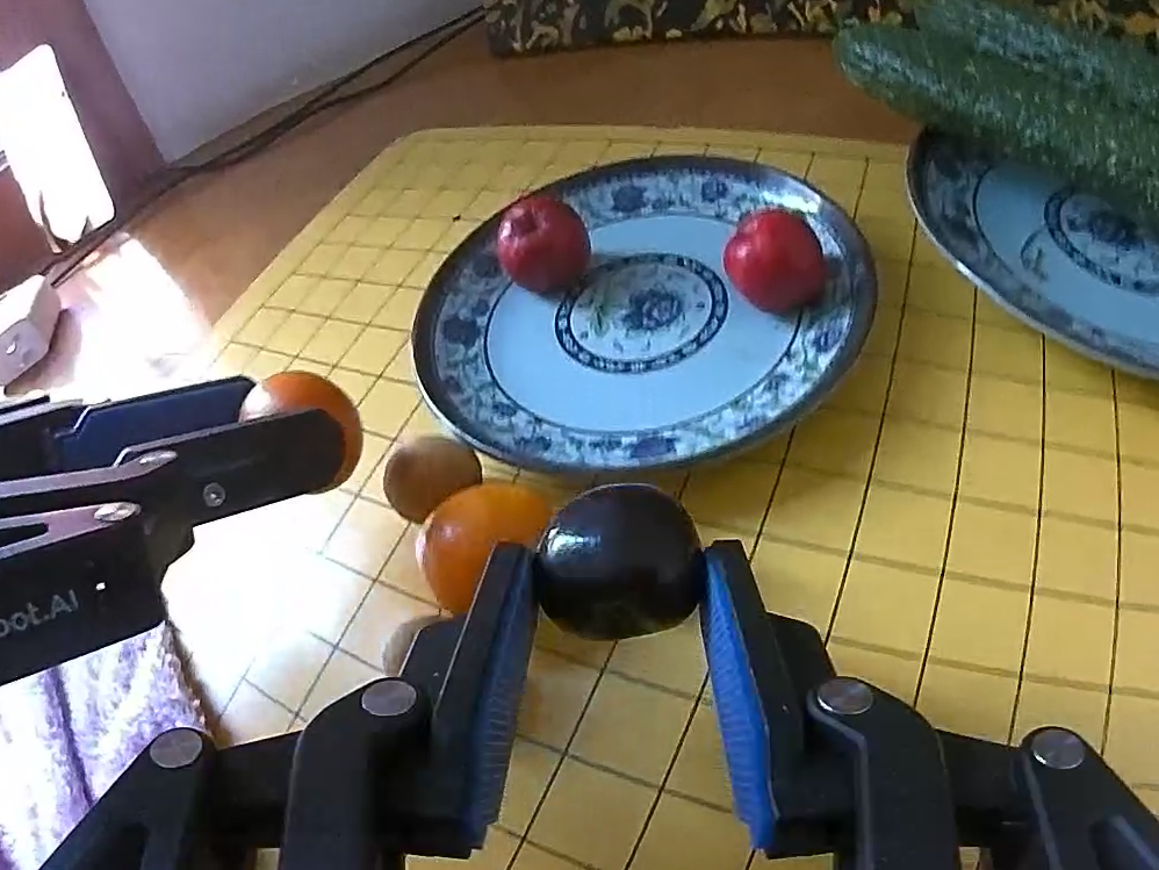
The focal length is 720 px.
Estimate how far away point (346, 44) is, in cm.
48.3
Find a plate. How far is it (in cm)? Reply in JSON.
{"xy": [836, 343], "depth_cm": 19.3}
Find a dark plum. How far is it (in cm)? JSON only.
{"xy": [618, 575], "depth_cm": 11.1}
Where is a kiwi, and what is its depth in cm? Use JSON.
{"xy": [430, 476], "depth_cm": 18.6}
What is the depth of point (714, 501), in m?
0.181
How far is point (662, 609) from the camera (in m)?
0.113
